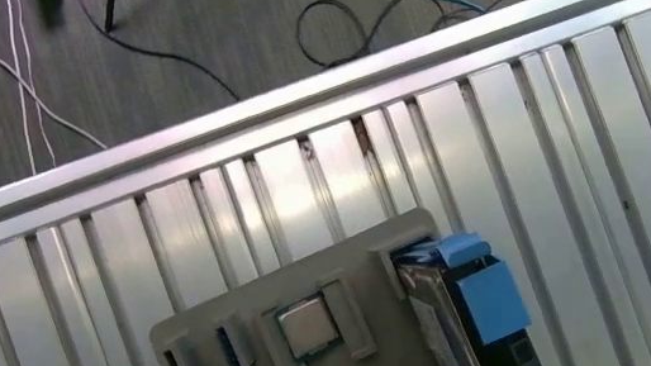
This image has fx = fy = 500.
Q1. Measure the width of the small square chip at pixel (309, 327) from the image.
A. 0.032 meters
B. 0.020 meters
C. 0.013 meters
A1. A

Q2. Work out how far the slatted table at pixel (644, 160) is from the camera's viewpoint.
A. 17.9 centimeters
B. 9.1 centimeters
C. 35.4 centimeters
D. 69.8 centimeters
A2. C

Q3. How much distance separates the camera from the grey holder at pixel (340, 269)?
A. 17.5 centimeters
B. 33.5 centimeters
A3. B

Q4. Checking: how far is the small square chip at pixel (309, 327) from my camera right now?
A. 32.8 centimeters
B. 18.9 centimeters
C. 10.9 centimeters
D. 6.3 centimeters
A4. A

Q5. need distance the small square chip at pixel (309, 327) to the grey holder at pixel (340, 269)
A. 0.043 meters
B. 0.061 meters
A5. A

